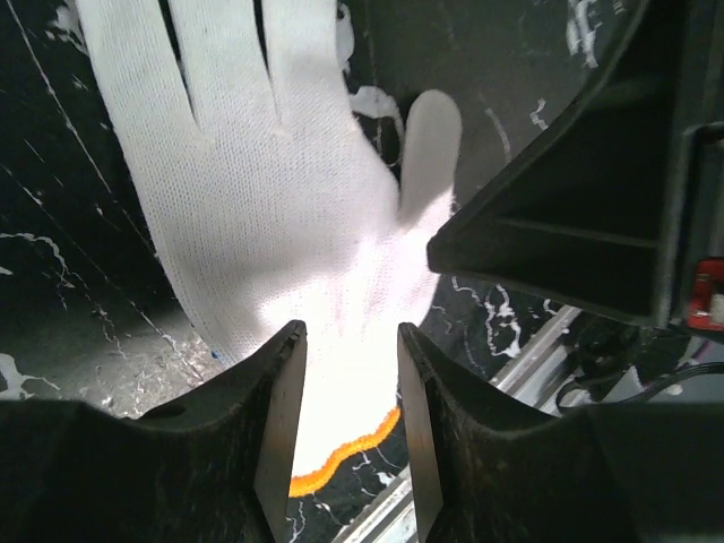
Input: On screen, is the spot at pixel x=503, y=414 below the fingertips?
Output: yes
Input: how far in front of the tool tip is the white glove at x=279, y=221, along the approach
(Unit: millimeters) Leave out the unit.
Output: 38
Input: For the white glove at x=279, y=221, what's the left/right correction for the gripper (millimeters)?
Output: left by 26
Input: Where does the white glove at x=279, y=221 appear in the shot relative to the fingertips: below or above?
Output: above
